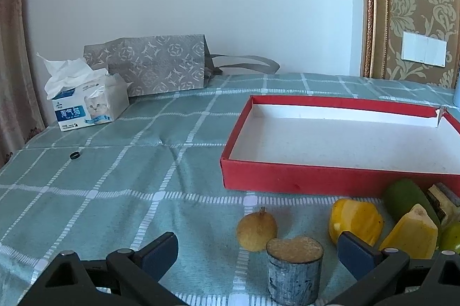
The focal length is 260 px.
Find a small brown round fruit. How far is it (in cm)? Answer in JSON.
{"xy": [256, 229], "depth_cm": 18.2}
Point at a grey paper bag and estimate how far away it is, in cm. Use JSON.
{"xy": [156, 64], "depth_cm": 48.8}
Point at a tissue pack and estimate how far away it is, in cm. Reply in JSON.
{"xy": [98, 101], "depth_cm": 38.6}
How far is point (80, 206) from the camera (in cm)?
23.2
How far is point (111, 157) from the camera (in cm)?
31.2
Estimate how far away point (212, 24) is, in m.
0.705
